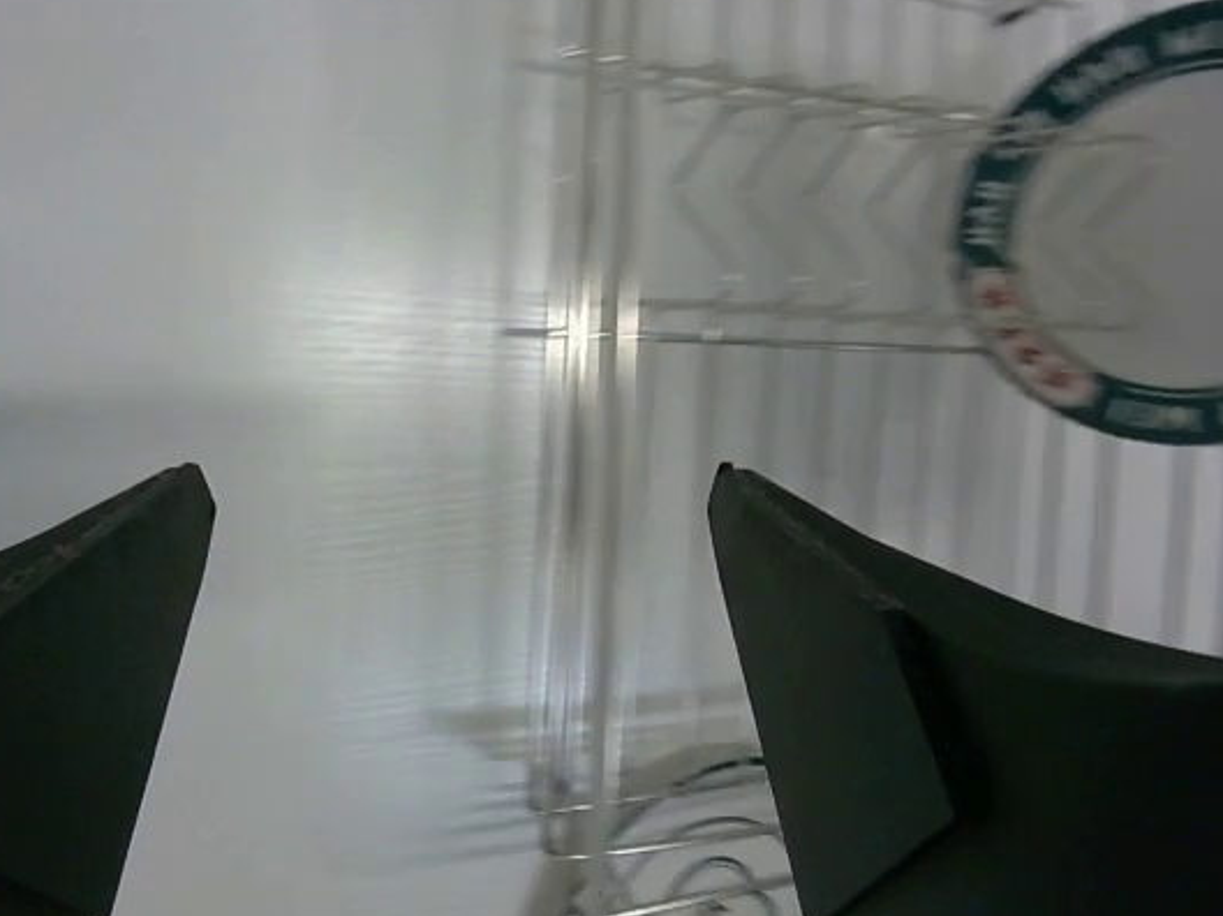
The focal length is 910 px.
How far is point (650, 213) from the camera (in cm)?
38.9
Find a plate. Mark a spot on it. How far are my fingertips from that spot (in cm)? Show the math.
Where the fingertips would meet: at (455, 486), depth ≈ 14.9 cm
Plate: at (1092, 216), depth ≈ 40.4 cm
Ahead = object depth - fingertip depth = 40.4 - 14.9 = 25.5 cm
Right of the fingertips ≈ 27.5 cm
Down from the fingertips ≈ -8.9 cm
Straight-line distance = sqrt(ahead^2 + right^2 + down^2) = sqrt(25.5^2 + 27.5^2 + (-8.9)^2) = 38.5 cm
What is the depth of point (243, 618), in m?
0.337
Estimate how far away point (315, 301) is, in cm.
34.1
